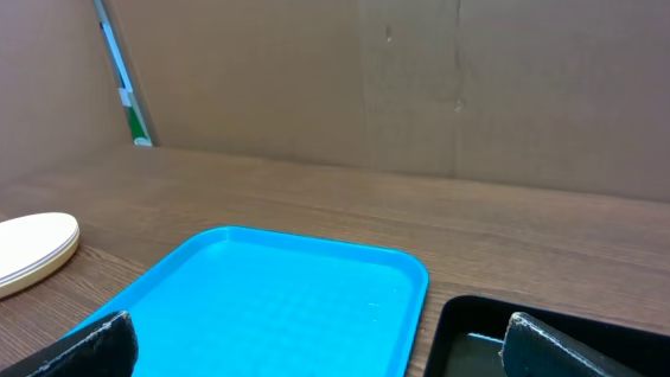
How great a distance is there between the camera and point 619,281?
37.9cm

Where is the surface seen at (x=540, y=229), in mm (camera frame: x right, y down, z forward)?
(248, 50, 476)

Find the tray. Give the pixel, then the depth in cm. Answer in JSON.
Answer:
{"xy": [238, 300], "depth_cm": 39.0}

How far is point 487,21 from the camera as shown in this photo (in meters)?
0.523

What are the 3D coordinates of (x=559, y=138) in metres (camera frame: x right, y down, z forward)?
(0.310, -0.070, 0.544)

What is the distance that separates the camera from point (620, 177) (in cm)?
53.0

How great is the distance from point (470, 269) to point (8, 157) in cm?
96.3

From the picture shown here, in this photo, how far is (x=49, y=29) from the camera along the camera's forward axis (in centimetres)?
85.1

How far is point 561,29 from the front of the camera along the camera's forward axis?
49.1cm

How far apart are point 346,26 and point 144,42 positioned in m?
0.523

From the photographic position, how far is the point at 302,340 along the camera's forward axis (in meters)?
0.334

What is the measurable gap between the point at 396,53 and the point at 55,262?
1.813ft

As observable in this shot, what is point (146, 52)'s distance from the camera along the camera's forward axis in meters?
0.867

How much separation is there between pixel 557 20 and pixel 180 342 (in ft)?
1.848

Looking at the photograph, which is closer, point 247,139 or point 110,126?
point 247,139

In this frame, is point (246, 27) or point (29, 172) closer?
point (246, 27)

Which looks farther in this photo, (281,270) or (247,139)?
(247,139)

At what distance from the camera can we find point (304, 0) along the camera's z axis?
625 millimetres

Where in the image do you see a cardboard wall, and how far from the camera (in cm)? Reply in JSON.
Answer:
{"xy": [418, 76], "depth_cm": 59.6}
